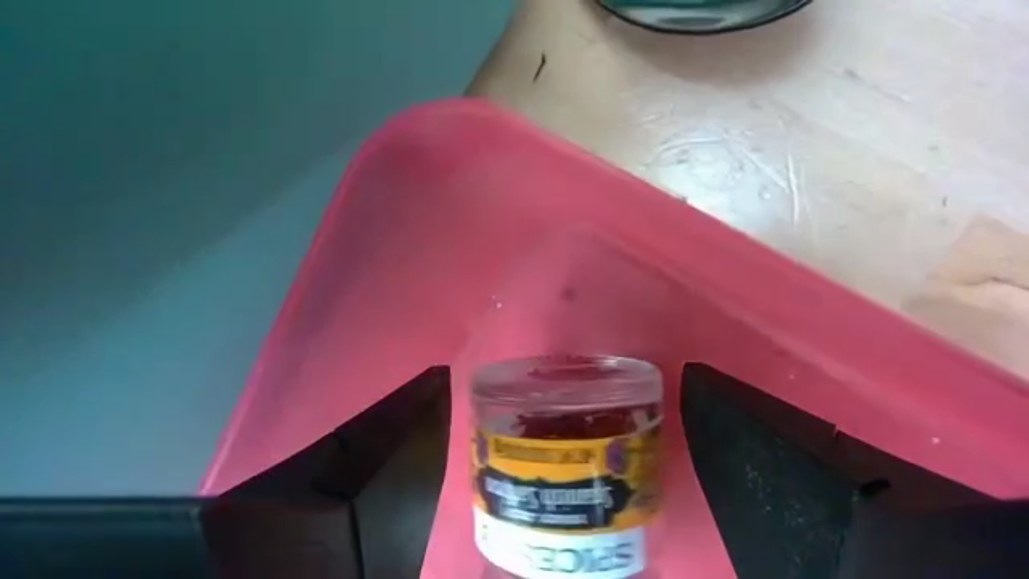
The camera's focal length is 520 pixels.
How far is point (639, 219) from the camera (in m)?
0.124
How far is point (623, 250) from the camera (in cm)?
12.4
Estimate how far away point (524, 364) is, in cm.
11.1
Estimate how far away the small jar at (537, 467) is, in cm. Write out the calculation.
Actual size ≈ 3.6 cm
Opposite edges: (473, 467), (658, 467)
Size in pixels = 658 − 473 = 185 px
Distance = focal length × actual size / size in pixels = 520 × 3.6 / 185 = 10.1 cm
